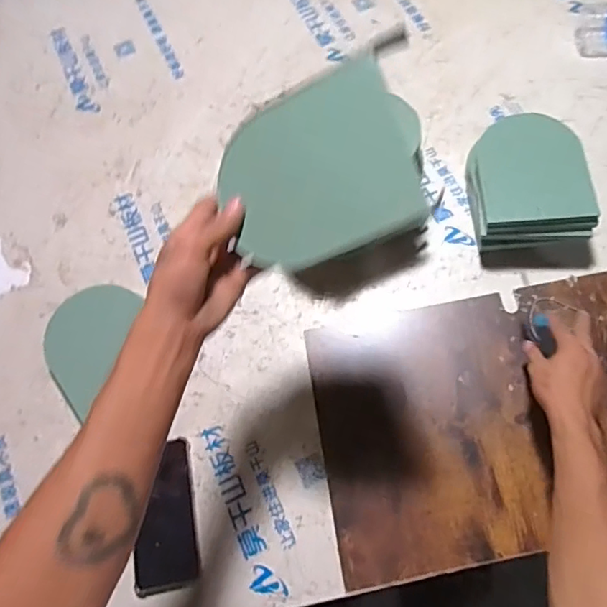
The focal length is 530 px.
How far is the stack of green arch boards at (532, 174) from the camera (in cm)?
76.5
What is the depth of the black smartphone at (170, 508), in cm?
66.2
